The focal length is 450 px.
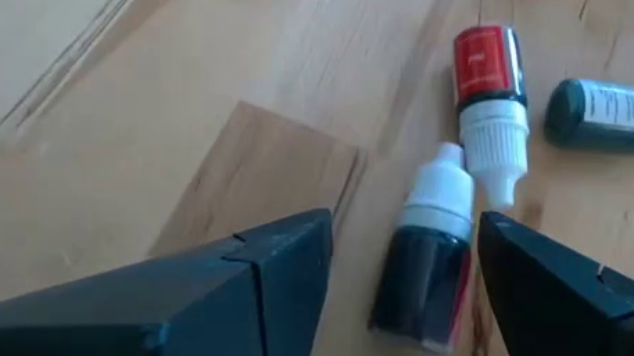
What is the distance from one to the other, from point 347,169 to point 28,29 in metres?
0.099

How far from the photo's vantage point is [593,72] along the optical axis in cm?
13.2

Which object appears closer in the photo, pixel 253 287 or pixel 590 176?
pixel 253 287

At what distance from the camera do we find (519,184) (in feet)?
0.390

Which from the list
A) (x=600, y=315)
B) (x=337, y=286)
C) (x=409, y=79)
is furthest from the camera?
(x=409, y=79)

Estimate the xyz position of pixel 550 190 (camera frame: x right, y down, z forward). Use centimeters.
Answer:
(6.4, 0.4, 11.8)

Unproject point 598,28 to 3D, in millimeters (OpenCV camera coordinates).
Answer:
(94, -50, 138)

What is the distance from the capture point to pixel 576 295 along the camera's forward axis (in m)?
0.063

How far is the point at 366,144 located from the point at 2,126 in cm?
9.4

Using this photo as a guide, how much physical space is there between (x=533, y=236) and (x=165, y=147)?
0.300ft

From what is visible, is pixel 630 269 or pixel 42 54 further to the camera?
pixel 42 54

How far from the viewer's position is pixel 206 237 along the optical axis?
0.373 feet

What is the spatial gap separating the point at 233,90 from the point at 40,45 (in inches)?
2.18

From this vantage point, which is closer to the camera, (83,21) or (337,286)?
(337,286)

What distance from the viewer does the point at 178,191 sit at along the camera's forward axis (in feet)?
0.386

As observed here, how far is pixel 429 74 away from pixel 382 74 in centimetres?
1.4

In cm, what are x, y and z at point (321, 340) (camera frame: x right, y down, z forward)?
(0.1, 3.7, 10.6)

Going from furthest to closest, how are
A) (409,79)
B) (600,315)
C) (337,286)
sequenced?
(409,79) > (337,286) > (600,315)

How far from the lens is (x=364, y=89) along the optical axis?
5.07 inches

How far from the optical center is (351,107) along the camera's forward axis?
0.127 metres

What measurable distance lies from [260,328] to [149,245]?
60mm

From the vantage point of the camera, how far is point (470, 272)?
0.111 m

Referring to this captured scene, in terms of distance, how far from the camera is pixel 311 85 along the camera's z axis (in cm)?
12.9
